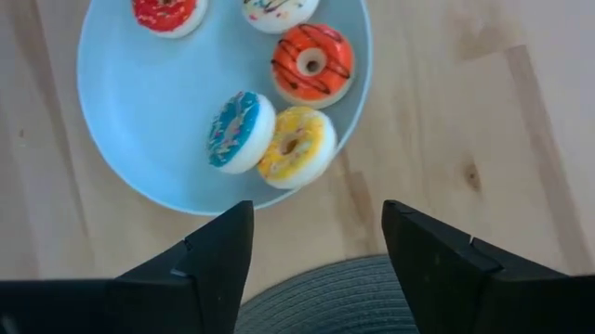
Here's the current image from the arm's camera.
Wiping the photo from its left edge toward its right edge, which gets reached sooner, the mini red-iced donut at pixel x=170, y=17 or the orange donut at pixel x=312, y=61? The mini red-iced donut
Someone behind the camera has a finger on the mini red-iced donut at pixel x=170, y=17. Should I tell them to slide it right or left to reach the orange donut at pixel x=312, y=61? Right
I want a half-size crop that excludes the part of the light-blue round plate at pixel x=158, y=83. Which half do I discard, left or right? Left
